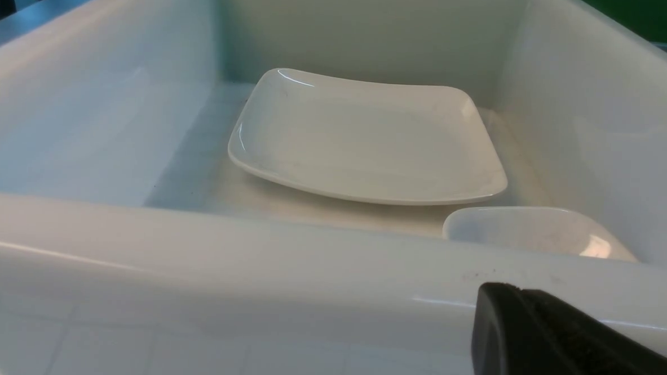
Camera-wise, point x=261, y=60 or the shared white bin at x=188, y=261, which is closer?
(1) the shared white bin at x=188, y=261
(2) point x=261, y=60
(1)
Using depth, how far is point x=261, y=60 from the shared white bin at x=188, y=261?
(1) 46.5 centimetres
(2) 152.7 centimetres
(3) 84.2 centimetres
(1)
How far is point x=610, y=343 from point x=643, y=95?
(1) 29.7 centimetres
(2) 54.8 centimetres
(1)
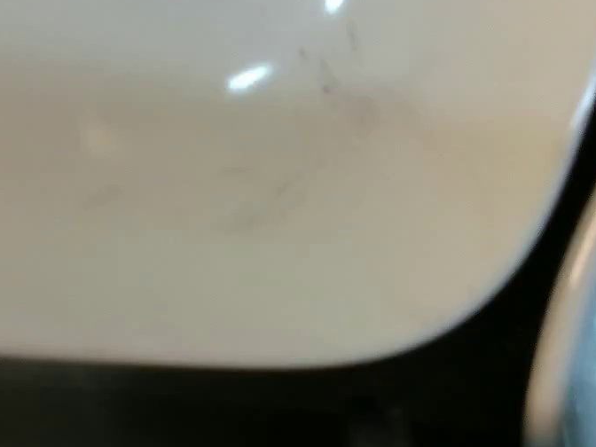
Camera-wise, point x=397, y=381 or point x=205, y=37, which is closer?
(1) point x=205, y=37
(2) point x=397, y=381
(1)
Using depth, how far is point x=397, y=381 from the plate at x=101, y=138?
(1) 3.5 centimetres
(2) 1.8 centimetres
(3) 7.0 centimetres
(3)
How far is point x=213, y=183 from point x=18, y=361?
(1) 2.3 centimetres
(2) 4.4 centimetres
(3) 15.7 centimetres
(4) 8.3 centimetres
(2)
